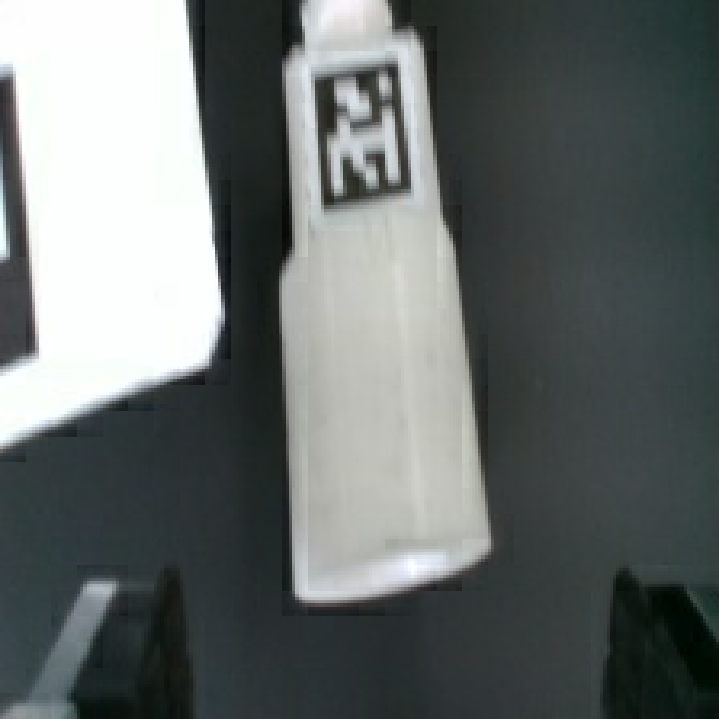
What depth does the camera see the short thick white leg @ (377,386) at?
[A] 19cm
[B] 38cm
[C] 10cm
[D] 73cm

C

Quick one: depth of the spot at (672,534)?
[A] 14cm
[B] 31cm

A

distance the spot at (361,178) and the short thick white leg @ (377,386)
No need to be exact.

3cm

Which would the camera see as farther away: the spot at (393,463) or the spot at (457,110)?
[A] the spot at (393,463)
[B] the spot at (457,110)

B

